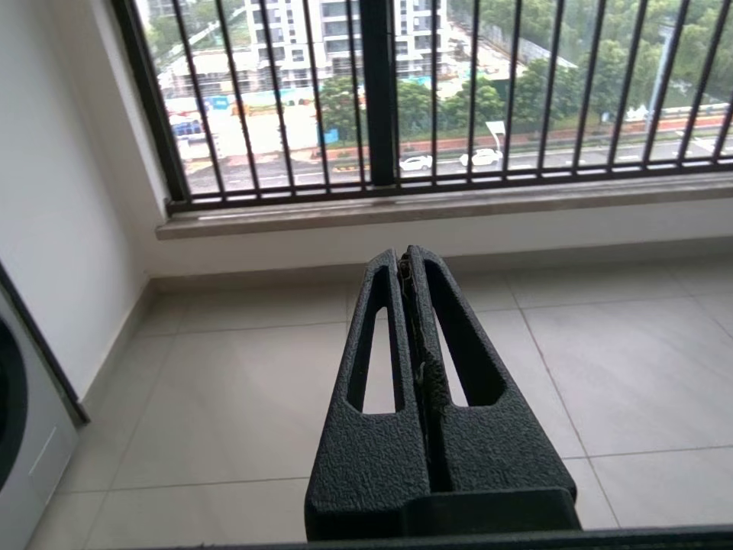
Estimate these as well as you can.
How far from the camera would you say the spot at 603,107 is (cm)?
Roughly 166.0 centimetres
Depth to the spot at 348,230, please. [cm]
Roughly 171.8 centimetres
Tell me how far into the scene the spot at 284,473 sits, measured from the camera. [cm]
Roughly 121.7 centimetres
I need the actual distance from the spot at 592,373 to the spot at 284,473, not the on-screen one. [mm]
Roughly 921 millimetres
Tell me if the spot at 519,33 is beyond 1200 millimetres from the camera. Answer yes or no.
Yes
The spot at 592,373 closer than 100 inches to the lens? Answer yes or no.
Yes
